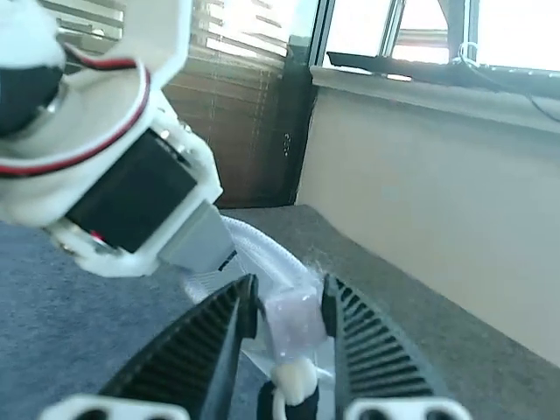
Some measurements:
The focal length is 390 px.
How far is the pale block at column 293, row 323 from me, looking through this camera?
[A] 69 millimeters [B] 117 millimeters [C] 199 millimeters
[B] 117 millimeters
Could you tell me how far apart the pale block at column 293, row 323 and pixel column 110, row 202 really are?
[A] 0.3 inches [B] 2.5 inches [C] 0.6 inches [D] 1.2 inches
[B] 2.5 inches
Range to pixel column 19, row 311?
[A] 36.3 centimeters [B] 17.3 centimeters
[A] 36.3 centimeters
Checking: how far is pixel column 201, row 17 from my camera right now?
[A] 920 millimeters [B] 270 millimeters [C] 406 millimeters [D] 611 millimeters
[D] 611 millimeters
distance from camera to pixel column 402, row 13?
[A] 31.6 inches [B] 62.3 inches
[A] 31.6 inches
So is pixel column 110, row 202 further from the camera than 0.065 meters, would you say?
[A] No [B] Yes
[B] Yes
